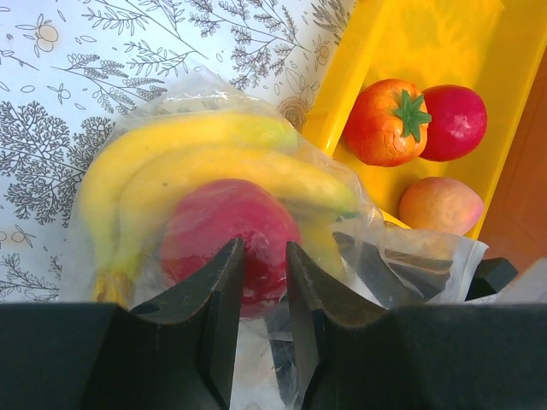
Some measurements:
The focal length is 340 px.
> Of the gripper's left or right sides in the wrist camera view, which one has the tomato at column 386, row 125?
Right.
> If you faced the camera, which of your ears, left or right, would be farther from the tomato at column 386, row 125?
Right.
> With pixel rows counted downward from the top edge, which has the larger row number, the red fruit at column 456, row 130 or the peach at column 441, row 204?
The peach.
> In pixel coordinates where y counts downward from the top row, which of the red fruit at column 456, row 130 or the peach has the larger y value?
The peach.
> If the gripper slid straight sideways into the red fruit at column 456, row 130, which side of the red fruit at column 456, row 130, as the camera sees it, would take the hit, right or left?
Left.
